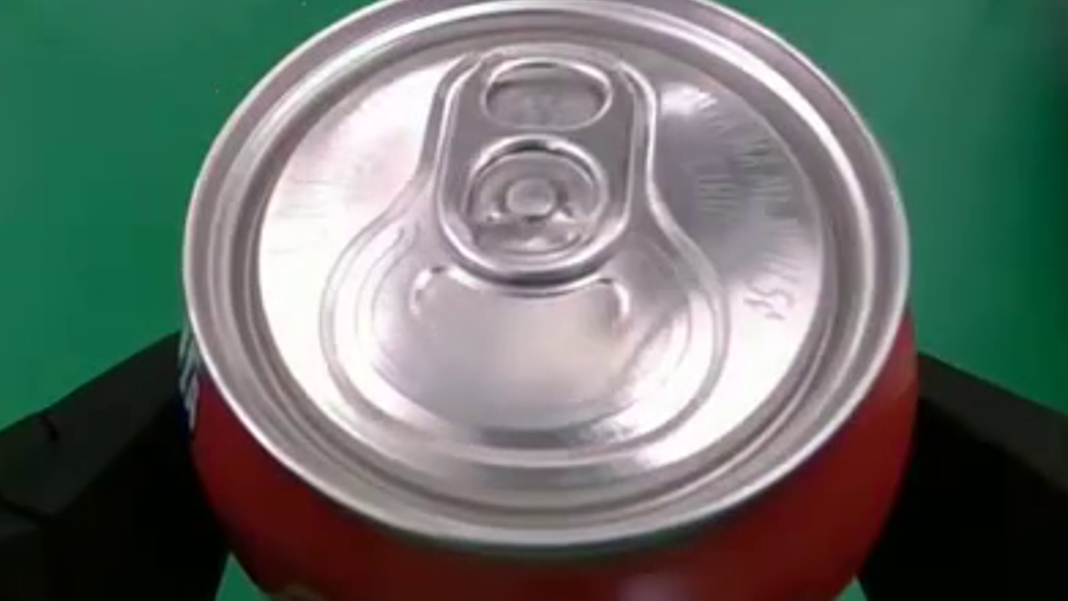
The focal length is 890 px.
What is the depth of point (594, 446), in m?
0.065
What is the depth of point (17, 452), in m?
0.068
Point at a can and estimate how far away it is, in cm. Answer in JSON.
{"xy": [550, 255], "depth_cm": 7.3}
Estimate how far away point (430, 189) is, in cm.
7.8
